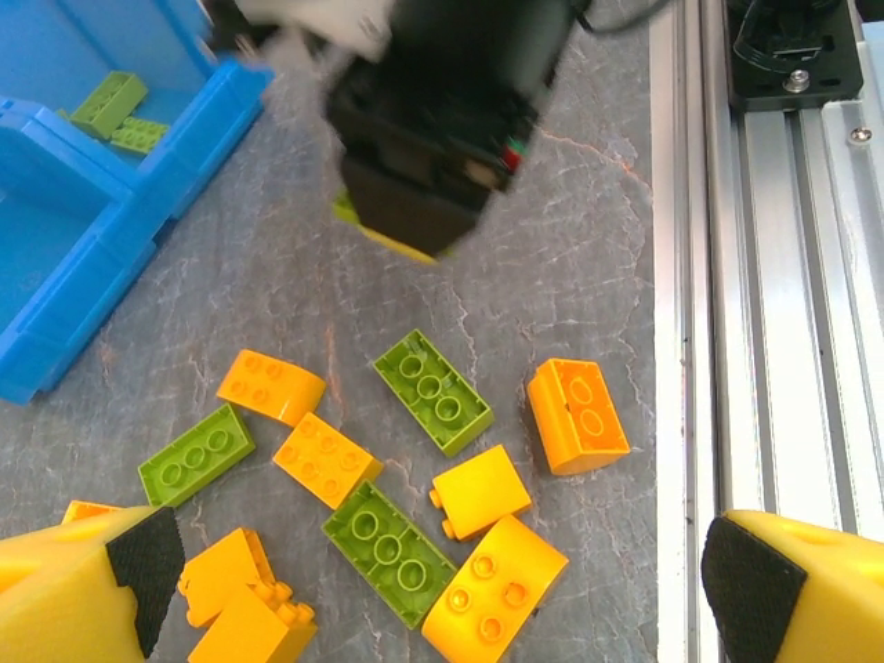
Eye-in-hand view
With the green brick at 394,555 as the destination, does the blue bin at 87,206 travel closer to the camera or farther from the camera?
closer
For the blue bin at 87,206 to reach the orange brick at 274,387, which vertical direction in the image does it need to move?
down
With the wrist camera held in place, toward which side should the blue bin at 87,206 be moved to centre it horizontally in the image?
right
To get to the green brick at 394,555, does the orange brick at 274,387 need to travel up or down in the frame?
down
Which side of the image would the blue bin at 87,206 move toward on its way to the orange brick at 274,387, the left or the right?
right
Is the gripper opening of 5.4 cm wide enough to fit around the orange brick at 274,387? Yes or no?
Yes
